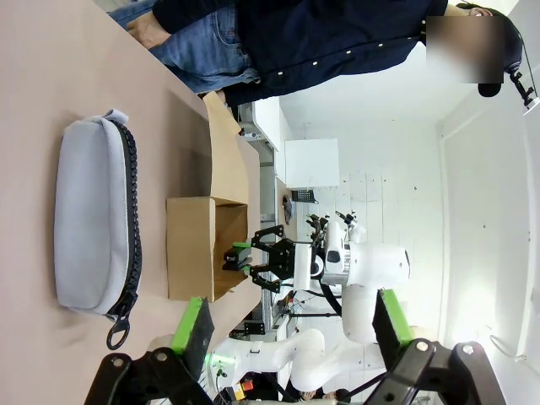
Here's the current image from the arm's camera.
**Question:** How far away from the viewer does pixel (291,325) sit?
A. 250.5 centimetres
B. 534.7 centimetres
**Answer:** A

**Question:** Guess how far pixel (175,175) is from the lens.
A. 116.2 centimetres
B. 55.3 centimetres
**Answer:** B

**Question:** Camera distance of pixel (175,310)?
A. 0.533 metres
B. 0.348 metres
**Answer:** A

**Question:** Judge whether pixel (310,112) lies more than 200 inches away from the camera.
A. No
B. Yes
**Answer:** A

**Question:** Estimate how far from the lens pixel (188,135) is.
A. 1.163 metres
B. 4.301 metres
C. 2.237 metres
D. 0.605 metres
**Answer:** D

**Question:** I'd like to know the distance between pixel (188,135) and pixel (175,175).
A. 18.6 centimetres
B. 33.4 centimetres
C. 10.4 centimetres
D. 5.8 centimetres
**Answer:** C

